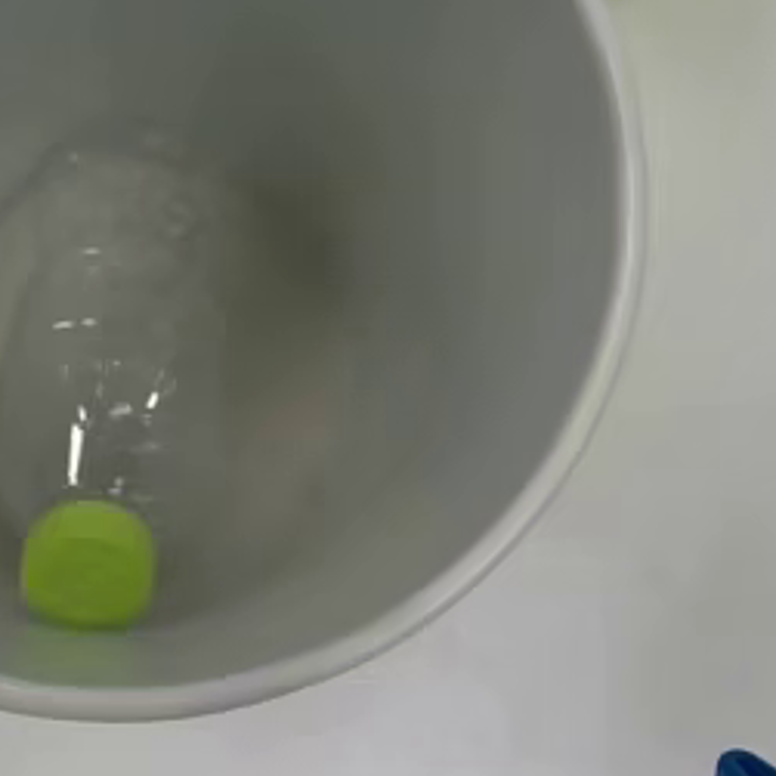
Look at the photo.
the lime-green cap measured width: 3.2 centimetres
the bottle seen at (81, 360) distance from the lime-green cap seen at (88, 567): 18.0 centimetres
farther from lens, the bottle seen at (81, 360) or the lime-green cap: the bottle
